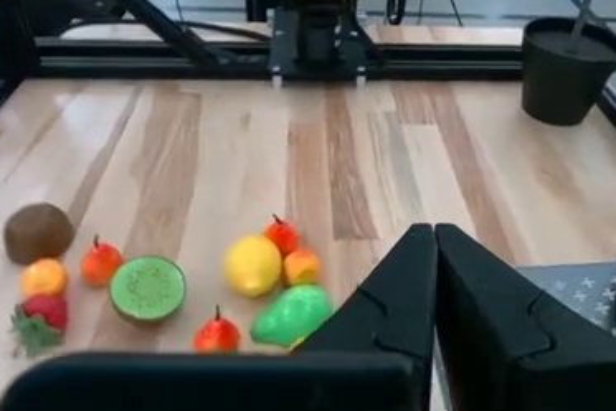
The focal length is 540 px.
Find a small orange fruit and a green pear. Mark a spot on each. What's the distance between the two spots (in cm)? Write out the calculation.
Small orange fruit: pixel (43, 278), depth ≈ 38.9 cm
Green pear: pixel (296, 314), depth ≈ 38.8 cm
Difference in the image plane ≈ 18.7 cm
Depth difference = 38.9 - 38.8 = 0.1 cm
Distance = sqrt(difference in the image plane^2 + depth difference^2) = sqrt(18.7^2 + 0.1^2) = 18.7 cm
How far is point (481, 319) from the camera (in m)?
0.068
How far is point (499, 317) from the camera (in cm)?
6.6
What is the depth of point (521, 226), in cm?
51.3
